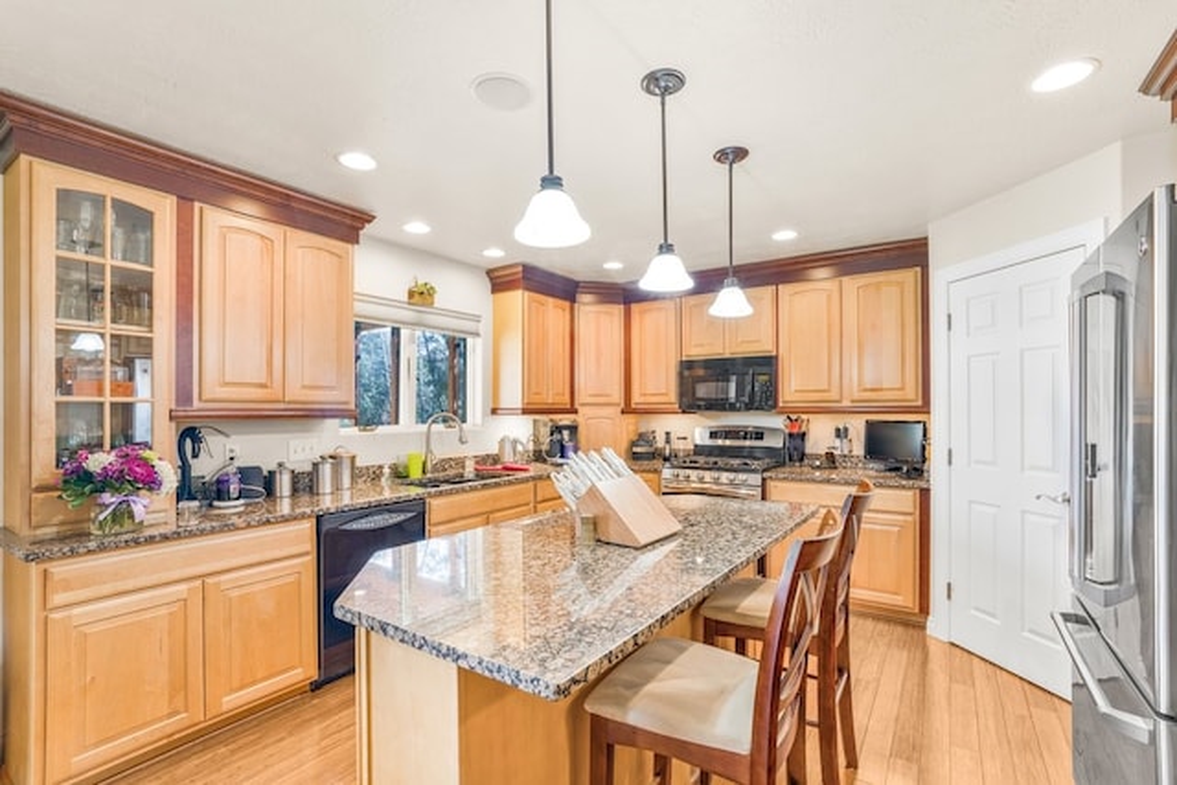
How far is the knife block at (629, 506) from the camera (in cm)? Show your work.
Opposite edges: (601, 481), (650, 545)
Real span ≈ 25.5 cm
Span in pixels = √((650 − 601)² + (545 − 481)²) = 81 px
Focal length ≈ 570 px
Depth = focal length × real span ÷ span in pixels = 570 × 25.5 ÷ 81 = 179.4 cm
